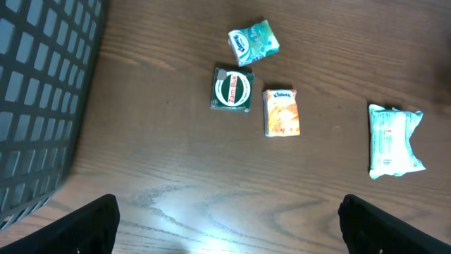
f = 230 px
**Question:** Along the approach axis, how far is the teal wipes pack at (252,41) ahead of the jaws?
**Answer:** Something like 30.9 centimeters.

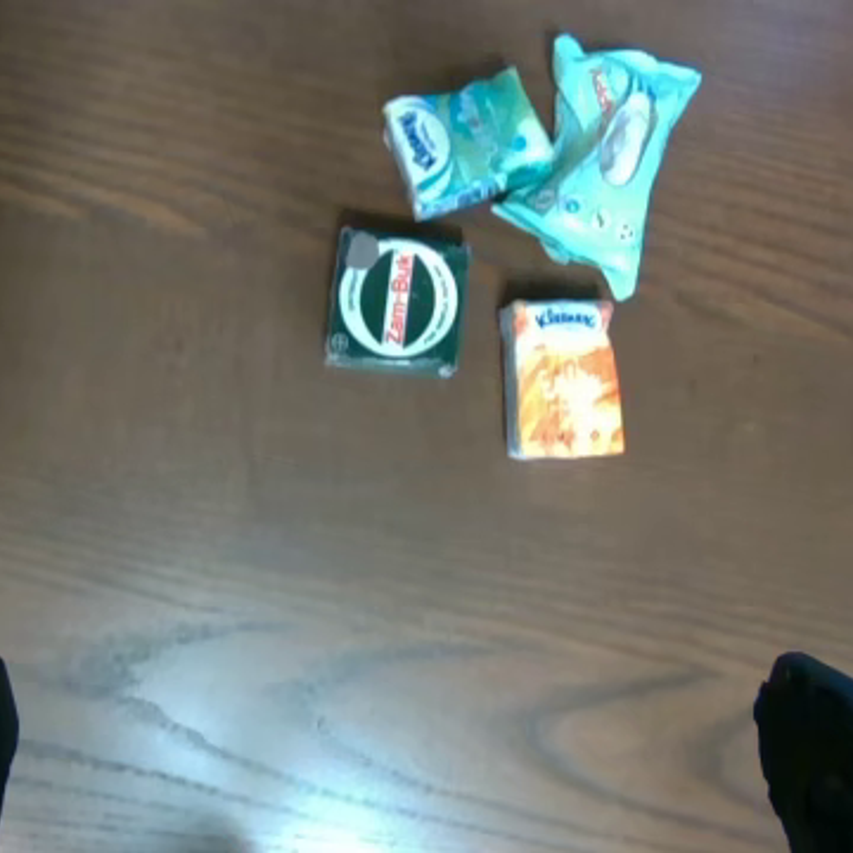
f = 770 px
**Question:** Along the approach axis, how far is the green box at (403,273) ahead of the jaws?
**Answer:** Something like 28.6 centimeters.

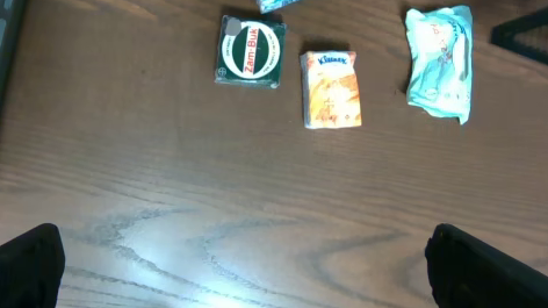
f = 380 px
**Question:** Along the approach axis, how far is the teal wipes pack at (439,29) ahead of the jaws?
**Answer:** Something like 31.1 centimeters.

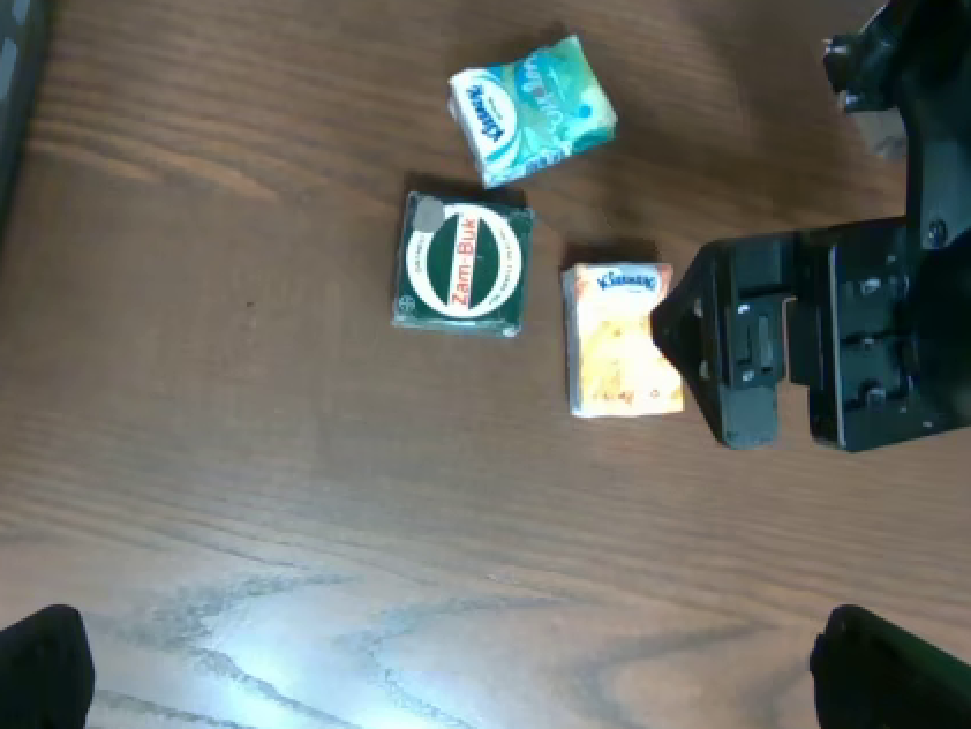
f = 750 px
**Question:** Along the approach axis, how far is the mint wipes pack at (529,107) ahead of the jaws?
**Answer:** Something like 30.9 centimeters.

